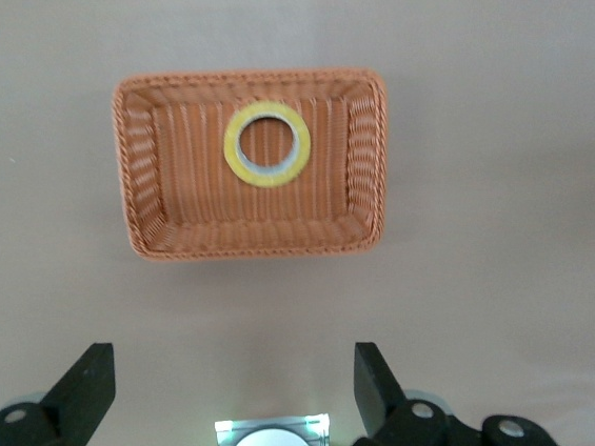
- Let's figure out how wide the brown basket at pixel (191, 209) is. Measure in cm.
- About 23.8 cm.
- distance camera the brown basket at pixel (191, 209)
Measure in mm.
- 596 mm.
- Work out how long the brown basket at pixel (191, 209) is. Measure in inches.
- I'd guess 13.4 in.
